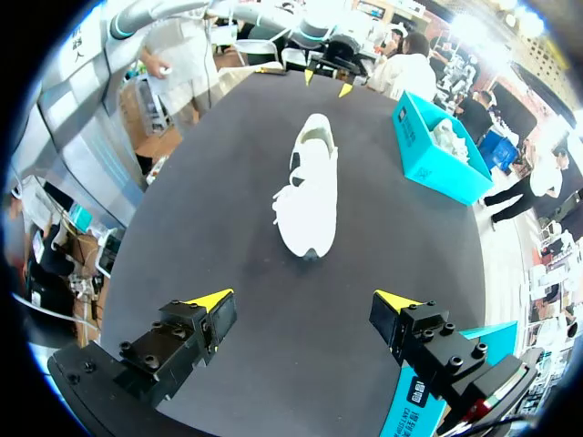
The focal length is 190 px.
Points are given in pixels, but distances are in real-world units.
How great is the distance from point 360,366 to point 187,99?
4.261 ft

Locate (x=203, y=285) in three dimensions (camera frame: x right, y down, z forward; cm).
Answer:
(-17.7, 10.8, 29.2)

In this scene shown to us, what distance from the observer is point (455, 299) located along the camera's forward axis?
0.339 m

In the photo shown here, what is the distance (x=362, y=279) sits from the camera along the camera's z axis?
0.339 m

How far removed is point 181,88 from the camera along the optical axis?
66.6cm

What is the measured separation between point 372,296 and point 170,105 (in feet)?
3.982

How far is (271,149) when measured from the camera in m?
0.448

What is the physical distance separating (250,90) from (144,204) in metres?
0.558

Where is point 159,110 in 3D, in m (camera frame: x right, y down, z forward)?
(-1.468, -1.152, 1.270)

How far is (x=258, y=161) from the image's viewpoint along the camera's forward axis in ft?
1.398

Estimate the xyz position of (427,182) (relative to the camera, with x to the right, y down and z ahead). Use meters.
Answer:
(0.358, -0.120, 0.466)

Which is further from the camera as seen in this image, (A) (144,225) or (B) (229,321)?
(A) (144,225)

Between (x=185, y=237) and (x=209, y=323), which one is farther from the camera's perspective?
(x=185, y=237)

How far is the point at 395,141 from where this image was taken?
55.3 centimetres

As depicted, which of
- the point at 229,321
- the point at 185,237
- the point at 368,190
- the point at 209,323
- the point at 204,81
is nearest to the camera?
the point at 209,323

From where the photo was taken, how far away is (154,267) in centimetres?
28.4

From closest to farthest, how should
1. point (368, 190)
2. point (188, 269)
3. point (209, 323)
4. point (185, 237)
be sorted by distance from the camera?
point (209, 323)
point (188, 269)
point (185, 237)
point (368, 190)

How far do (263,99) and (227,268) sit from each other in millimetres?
569

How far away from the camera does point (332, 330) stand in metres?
0.292

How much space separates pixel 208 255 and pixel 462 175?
656mm

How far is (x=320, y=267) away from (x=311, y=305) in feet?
0.233

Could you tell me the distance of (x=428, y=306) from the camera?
0.233 feet

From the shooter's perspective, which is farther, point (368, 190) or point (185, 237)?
point (368, 190)
